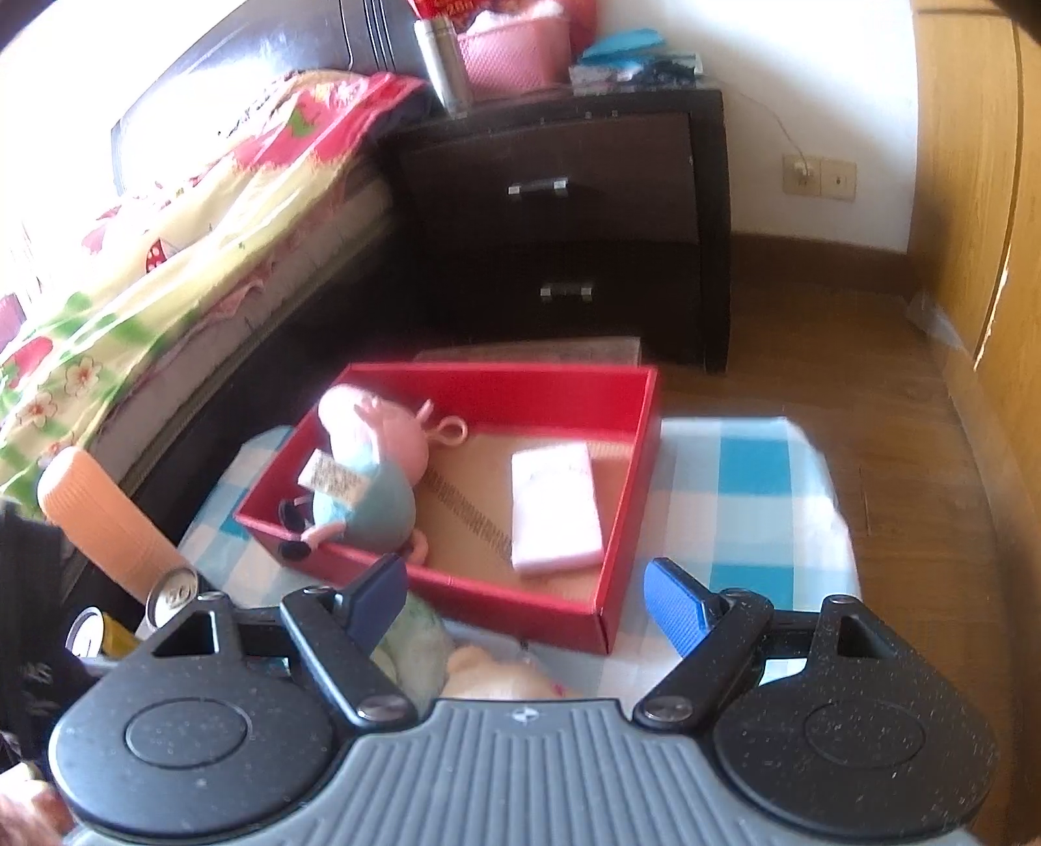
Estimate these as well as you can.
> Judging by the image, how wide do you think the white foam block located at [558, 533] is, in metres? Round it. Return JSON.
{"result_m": 0.06}
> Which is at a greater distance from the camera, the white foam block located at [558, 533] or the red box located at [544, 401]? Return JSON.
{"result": "red box"}
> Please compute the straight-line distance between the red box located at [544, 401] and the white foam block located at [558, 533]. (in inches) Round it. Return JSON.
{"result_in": 5}
